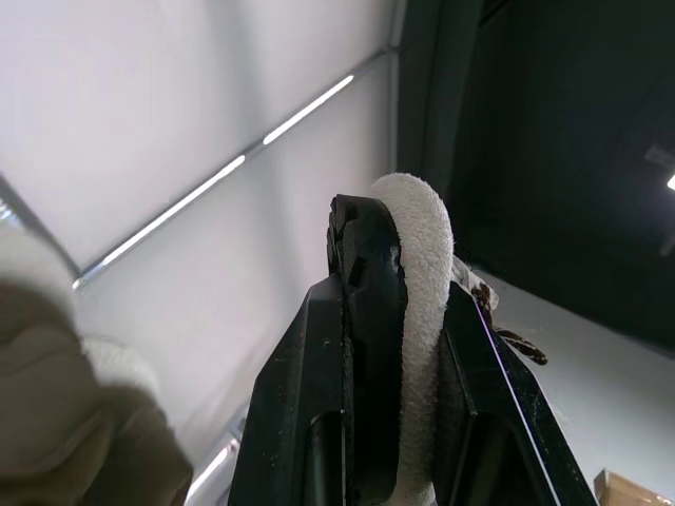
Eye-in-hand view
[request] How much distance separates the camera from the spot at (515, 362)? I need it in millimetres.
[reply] 64 mm or so.
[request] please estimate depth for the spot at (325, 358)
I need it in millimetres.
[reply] It's about 62 mm away.
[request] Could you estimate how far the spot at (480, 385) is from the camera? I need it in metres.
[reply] Maybe 0.060 m.
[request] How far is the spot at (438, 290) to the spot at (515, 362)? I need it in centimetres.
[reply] Straight line: 1.6 cm.
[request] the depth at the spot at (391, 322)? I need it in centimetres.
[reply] 7.0 cm, roughly.
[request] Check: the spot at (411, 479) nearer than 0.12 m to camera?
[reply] Yes
